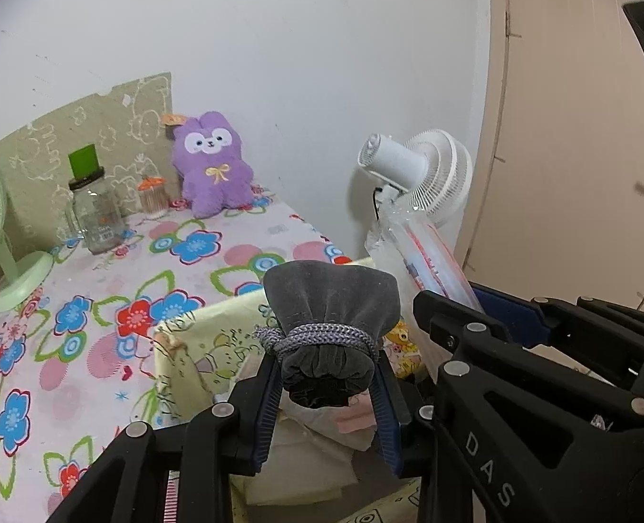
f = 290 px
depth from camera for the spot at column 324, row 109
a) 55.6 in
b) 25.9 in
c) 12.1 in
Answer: b
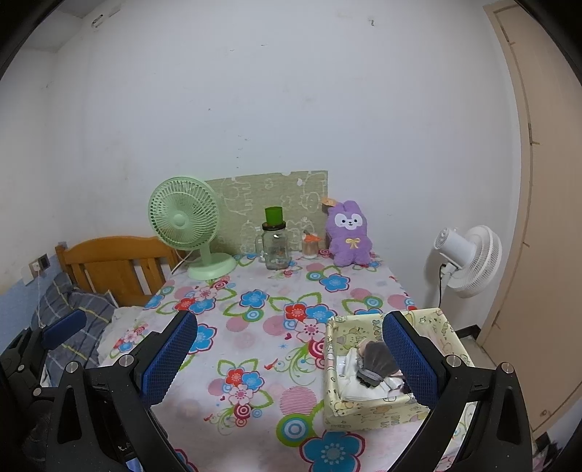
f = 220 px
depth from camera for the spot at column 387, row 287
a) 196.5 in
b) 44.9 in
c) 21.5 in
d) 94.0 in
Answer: c
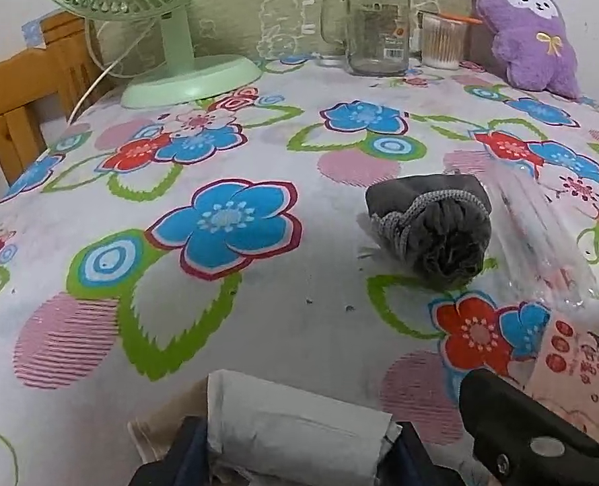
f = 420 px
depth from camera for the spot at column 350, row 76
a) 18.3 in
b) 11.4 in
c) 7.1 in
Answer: a
